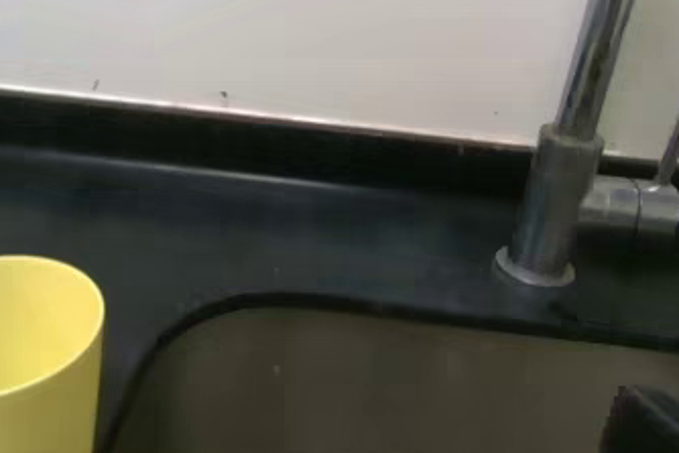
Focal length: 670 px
Question: how far away is the faucet from the camera in this shot
A: 396 mm
B: 249 mm
Answer: A: 396 mm

Question: Say whether the arm needs to shift left or right to align with the faucet.
A: left
B: right
Answer: B: right

Question: distance camera the yellow cup at (7, 309)
A: 150 mm
B: 49 mm
C: 263 mm
D: 85 mm
Answer: C: 263 mm

Question: Side of the yellow cup at (7, 309) with respect to the end effector: left or right?
A: right
B: left
Answer: B: left

